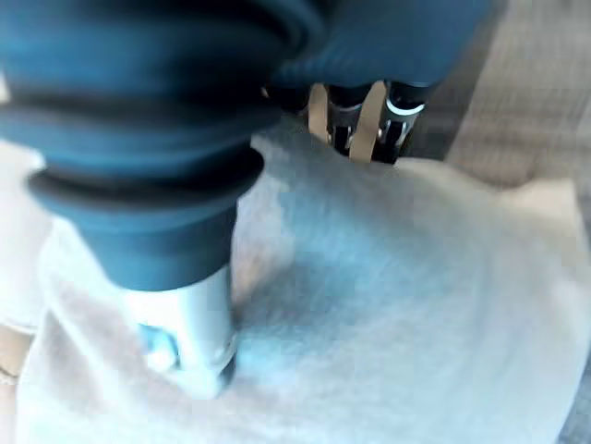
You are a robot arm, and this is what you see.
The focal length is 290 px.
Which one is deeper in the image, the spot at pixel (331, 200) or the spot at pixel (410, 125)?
The spot at pixel (410, 125).

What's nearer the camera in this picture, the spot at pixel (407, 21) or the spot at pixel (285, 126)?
The spot at pixel (407, 21).

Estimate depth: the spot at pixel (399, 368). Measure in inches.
4.6 inches.

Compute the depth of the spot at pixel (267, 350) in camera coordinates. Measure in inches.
3.9 inches.

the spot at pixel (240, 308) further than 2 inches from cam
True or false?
True.

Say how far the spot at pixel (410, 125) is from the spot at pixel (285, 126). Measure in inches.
2.4 inches.

